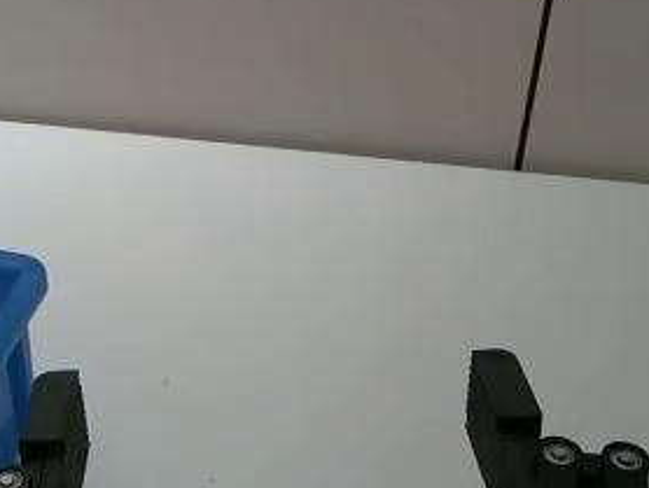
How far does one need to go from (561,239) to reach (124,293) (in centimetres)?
23.6

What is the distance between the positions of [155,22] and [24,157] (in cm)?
11.6

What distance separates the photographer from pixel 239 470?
370mm

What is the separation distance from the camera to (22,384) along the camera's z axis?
1.151 feet

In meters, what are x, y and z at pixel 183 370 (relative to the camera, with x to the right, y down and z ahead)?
(-0.063, 0.055, 0.412)

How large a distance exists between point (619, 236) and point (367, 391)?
19.1 cm

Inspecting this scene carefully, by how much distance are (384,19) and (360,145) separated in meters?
0.09

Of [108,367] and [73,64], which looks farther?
[73,64]

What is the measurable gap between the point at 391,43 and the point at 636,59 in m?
0.14

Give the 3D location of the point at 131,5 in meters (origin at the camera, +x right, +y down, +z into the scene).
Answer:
(-0.117, -0.145, 0.544)

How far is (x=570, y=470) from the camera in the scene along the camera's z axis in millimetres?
156

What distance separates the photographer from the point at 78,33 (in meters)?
0.56

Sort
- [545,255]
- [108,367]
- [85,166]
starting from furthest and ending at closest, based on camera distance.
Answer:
[85,166] > [545,255] > [108,367]

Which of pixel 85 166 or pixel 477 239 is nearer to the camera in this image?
pixel 477 239

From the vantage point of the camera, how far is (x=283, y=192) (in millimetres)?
537

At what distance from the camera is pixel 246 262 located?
1.573 ft

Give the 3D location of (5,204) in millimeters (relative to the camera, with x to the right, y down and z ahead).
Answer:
(-180, -22, 506)

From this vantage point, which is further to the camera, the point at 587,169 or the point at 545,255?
the point at 587,169

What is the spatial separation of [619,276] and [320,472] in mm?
206

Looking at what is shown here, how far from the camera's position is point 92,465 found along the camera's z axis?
0.36 meters

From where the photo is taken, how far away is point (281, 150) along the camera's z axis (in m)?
0.57

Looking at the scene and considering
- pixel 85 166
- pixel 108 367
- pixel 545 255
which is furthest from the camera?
pixel 85 166

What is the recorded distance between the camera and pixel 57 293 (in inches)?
17.70
